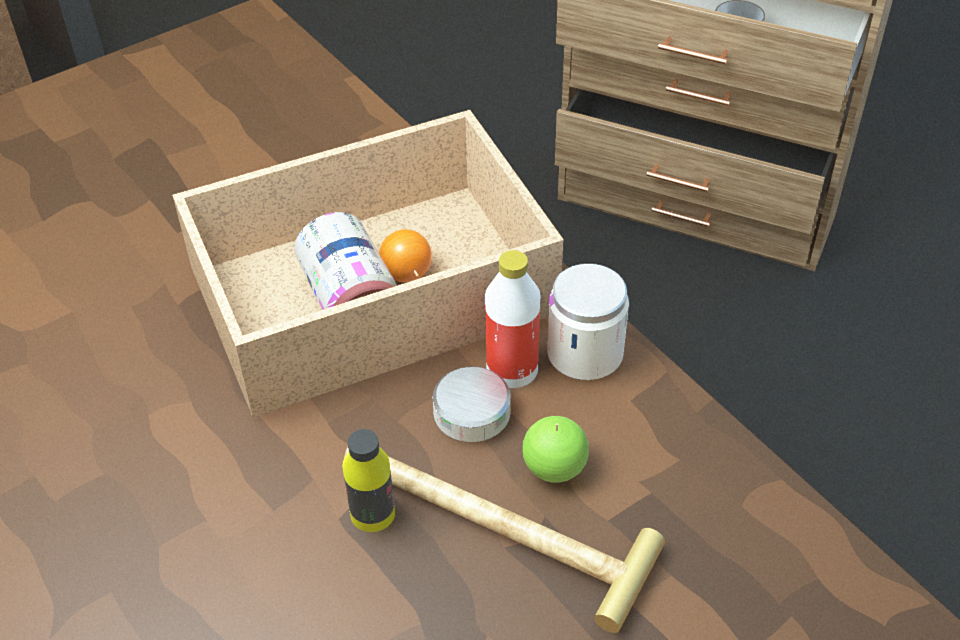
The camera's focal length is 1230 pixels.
depth of the bottle located at 513,321 (meters): 1.3
pixel 16,41/pixel 604,273 farther from lens: pixel 16,41
pixel 267,293 camera range (meters): 1.5
lens-to-jar located at 587,321 distance (meters): 1.3
